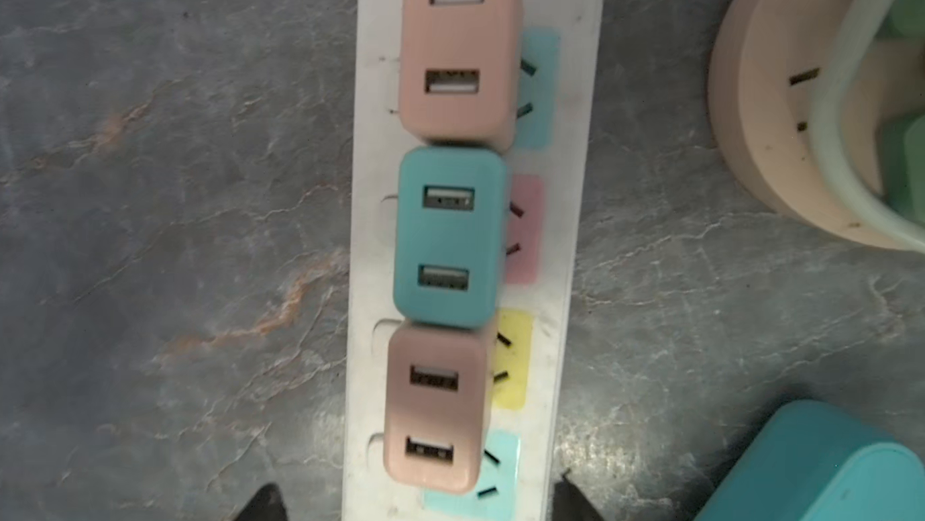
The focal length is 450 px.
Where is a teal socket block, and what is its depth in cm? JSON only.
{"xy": [453, 182], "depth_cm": 10.9}
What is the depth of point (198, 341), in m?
0.216
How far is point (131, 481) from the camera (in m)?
0.235
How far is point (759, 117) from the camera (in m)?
0.133
